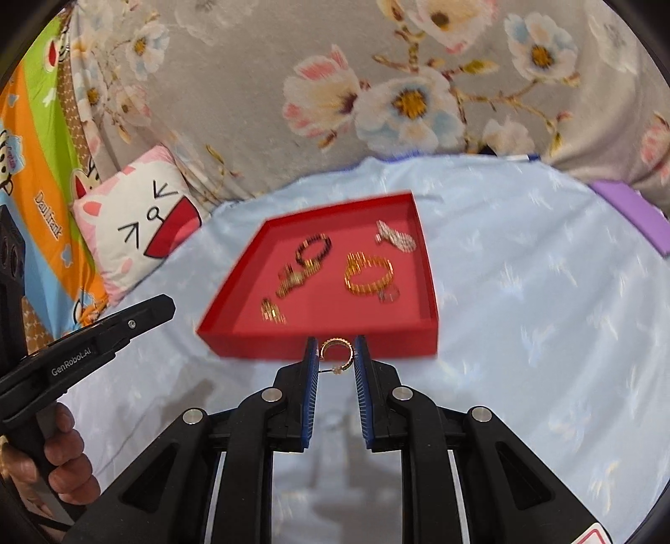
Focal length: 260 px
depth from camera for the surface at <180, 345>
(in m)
0.315 meters.
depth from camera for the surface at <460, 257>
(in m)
0.296 meters.
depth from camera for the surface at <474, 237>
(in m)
0.315 meters.
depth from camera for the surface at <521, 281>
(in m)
0.236 meters.
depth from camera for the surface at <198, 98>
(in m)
0.428 meters.
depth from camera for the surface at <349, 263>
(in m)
0.343 meters.
